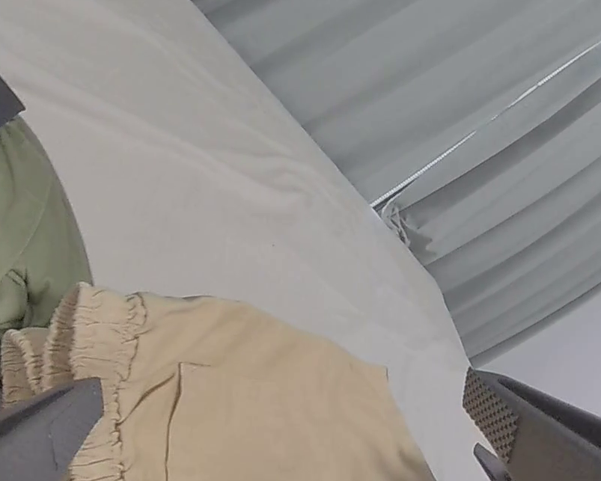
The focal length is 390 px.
Relative to the camera, the spot at 355,19 sits at a depth of 973 mm.
The estimated depth of the spot at 495,399 from the camera is 88 mm.
Seen from the camera, the spot at 393,170 lies at a depth of 1321 mm.
Between the spot at 116,477 and the spot at 387,349, the more distant from the lens is the spot at 387,349.
